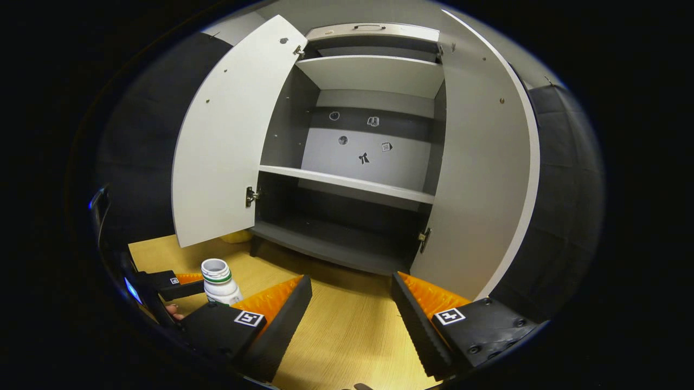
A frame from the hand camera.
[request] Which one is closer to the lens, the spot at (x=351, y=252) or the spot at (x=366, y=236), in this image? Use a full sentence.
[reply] Of the spot at (x=351, y=252) and the spot at (x=366, y=236), the camera is closer to the spot at (x=351, y=252).
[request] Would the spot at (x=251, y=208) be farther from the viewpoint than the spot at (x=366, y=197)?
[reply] nope
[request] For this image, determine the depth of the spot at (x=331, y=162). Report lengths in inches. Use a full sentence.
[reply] The range from the camera to the spot at (x=331, y=162) is 24.8 inches.
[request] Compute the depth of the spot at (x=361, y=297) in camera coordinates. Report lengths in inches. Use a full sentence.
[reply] Looking through the camera, the spot at (x=361, y=297) is about 16.5 inches away.
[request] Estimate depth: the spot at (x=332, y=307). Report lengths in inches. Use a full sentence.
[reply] The z-distance from the camera to the spot at (x=332, y=307) is 14.4 inches.
